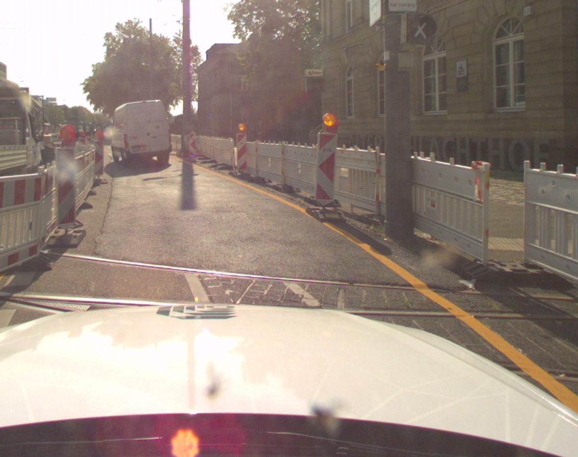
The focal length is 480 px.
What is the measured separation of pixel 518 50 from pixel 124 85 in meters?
54.6

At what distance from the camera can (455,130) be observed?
17.0m

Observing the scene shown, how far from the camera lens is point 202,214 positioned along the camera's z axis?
7.86 m

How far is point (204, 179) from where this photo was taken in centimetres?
1375

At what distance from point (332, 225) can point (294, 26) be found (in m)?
40.9

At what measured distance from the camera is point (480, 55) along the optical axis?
15351mm

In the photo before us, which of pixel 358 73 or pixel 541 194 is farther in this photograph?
pixel 358 73

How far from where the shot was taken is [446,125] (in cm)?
1732

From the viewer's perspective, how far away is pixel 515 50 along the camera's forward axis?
1459 centimetres

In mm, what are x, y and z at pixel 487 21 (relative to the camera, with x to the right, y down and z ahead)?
(5881, -6141, 14884)

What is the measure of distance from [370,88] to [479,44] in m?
6.62

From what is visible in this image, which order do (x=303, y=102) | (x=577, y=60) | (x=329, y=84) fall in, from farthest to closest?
(x=303, y=102) > (x=329, y=84) > (x=577, y=60)

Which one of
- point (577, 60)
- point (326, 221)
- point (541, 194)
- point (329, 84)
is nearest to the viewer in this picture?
point (541, 194)

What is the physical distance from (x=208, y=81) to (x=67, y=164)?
55.8 metres

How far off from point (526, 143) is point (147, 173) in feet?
36.0

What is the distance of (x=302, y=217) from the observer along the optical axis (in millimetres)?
7542

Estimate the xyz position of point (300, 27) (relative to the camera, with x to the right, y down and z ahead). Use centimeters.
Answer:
(119, -1856, 4361)

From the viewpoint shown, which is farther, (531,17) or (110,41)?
(110,41)

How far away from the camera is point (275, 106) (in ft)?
183

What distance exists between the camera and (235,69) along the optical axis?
52.1 metres

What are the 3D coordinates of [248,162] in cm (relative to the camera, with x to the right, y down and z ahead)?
(-124, -187, 1397)

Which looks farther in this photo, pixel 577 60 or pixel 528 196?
pixel 577 60

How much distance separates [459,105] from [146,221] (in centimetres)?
1267
